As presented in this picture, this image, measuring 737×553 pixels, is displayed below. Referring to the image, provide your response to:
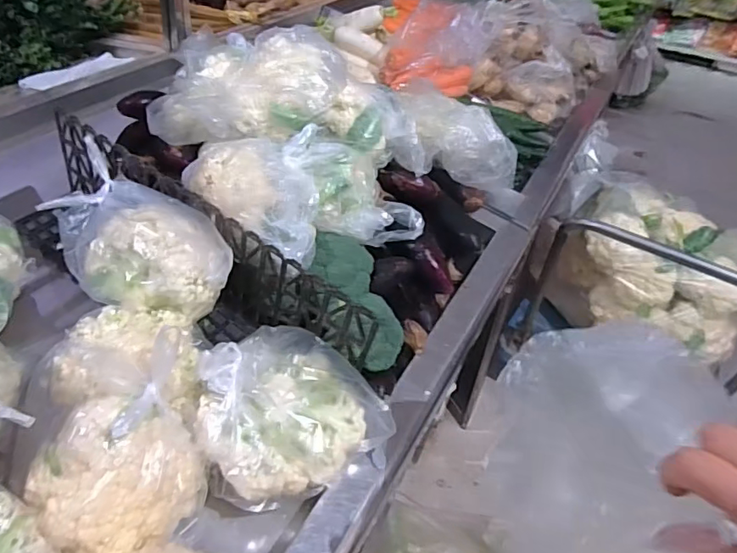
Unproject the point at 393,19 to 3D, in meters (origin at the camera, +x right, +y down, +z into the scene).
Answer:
(0.073, -0.770, 1.503)

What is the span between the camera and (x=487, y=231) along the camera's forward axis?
104.7 cm

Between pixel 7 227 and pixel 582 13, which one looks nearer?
pixel 7 227

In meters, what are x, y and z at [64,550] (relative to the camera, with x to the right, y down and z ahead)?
(-0.302, 0.269, 0.512)

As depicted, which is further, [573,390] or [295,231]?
[295,231]

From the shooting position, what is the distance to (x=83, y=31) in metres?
1.31

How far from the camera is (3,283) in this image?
64.0 cm

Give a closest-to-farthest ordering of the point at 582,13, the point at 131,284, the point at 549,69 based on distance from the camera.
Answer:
the point at 131,284 → the point at 549,69 → the point at 582,13

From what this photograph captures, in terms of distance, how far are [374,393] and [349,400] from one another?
0.108 ft

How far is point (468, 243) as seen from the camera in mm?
966

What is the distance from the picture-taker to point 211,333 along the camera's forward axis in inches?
31.17

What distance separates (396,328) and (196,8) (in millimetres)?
1254

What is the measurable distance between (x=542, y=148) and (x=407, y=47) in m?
0.42

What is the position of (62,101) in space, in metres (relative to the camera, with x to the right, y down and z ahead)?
(-0.657, -0.376, 1.010)

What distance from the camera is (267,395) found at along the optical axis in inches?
24.32

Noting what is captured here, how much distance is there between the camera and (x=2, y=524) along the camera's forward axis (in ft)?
1.54

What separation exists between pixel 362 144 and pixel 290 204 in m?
0.21

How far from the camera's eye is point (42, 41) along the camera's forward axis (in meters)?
1.23

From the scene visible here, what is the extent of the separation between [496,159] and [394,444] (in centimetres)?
51.0

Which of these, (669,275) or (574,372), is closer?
(574,372)

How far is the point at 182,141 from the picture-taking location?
2.788ft

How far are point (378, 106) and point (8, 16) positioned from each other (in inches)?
41.79

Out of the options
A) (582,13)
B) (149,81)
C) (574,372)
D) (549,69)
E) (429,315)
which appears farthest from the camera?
(582,13)
